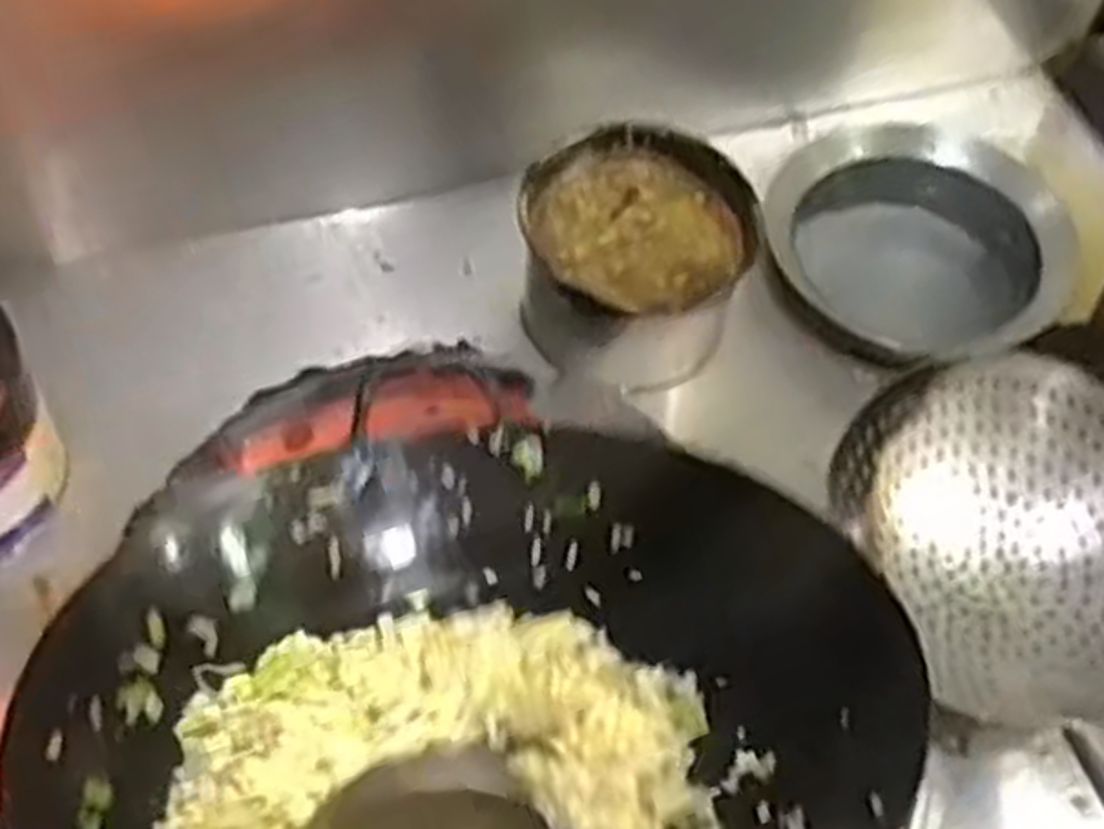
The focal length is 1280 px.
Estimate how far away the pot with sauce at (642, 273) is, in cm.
99.6
